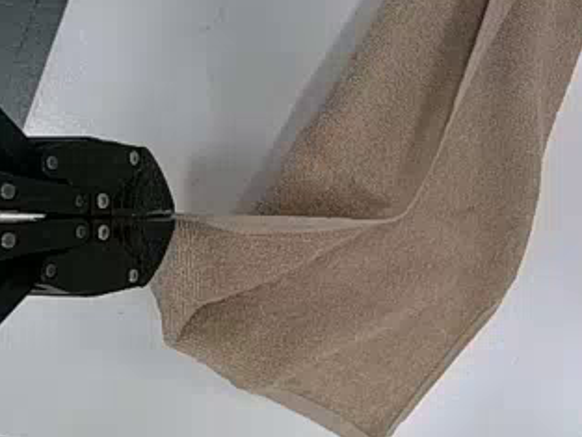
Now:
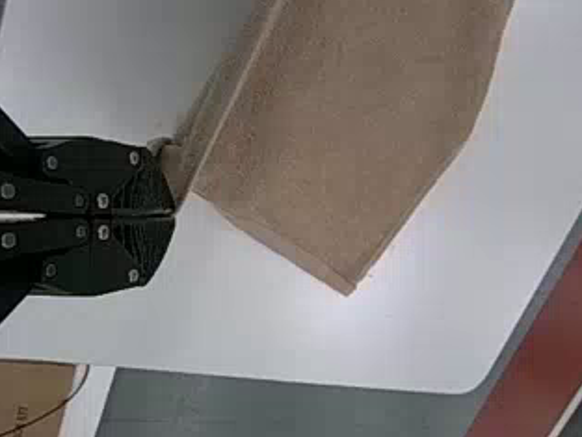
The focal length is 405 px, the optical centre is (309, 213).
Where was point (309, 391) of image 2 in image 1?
out of view
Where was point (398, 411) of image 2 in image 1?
out of view
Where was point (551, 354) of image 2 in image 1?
out of view
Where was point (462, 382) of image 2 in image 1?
out of view
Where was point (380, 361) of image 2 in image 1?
out of view
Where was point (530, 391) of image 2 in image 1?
out of view
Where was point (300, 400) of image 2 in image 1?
out of view
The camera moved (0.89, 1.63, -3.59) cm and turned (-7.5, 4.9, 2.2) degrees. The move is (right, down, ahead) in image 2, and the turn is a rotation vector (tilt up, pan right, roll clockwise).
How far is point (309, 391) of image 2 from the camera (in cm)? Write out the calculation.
In image 1: out of view, so can't triangulate
Estimated depth ≈ 156.2 cm
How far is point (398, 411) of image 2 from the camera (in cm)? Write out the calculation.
In image 1: out of view, so can't triangulate
Estimated depth ≈ 184.3 cm
